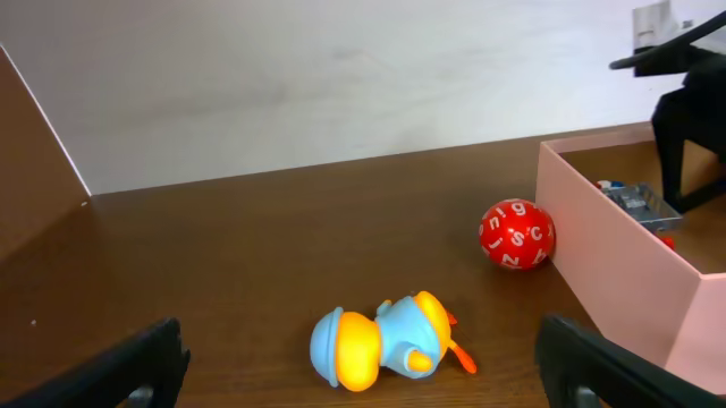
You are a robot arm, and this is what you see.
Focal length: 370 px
### Depth to the red numbered ball at (x=515, y=228), please.
Roughly 318 mm.

### Looking at the image, does the red numbered ball at (x=515, y=228) sit to the right of the end effector? Return a boolean.
True

